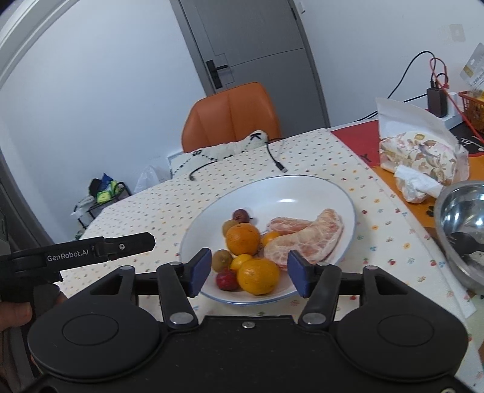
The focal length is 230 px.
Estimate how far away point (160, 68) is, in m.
1.446
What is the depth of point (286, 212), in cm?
30.6
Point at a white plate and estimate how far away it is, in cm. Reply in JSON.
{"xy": [295, 195], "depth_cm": 31.2}
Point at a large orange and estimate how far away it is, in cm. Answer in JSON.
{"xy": [242, 238], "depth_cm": 24.5}
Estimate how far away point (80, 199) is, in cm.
192.0
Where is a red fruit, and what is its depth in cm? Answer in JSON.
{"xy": [226, 279], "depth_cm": 21.5}
